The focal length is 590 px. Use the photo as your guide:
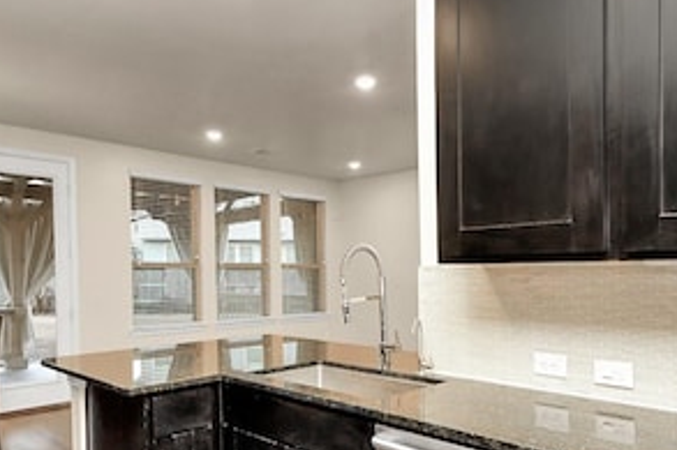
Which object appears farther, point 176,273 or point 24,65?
point 176,273

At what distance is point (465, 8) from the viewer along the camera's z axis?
1.95 meters

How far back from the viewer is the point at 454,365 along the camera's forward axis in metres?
2.25

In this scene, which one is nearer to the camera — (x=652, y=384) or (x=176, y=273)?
(x=652, y=384)

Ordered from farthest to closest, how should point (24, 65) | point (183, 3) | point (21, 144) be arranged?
point (21, 144) → point (24, 65) → point (183, 3)

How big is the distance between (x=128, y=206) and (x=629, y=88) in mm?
5313

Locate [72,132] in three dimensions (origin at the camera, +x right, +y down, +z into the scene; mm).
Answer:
(-2406, -809, 5461)

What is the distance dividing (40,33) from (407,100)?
97.2 inches

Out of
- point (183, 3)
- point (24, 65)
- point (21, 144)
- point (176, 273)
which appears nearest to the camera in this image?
point (183, 3)

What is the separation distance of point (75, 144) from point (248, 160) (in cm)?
186

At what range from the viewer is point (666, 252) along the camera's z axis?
1.44 metres

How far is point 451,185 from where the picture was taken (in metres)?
1.96

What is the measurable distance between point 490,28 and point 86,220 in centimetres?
478

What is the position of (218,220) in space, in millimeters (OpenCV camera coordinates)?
(-1408, -22, 6966)

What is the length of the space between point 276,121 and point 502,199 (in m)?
3.53

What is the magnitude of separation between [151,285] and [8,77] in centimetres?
284

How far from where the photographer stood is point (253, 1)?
2.88m

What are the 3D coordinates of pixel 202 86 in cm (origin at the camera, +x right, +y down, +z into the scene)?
(-94, -93, 416)

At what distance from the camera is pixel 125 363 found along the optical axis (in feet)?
8.73

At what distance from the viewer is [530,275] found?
2.05m

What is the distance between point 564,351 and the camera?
1.94 metres

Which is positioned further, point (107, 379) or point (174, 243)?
point (174, 243)

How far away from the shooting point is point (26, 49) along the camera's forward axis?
3441 mm
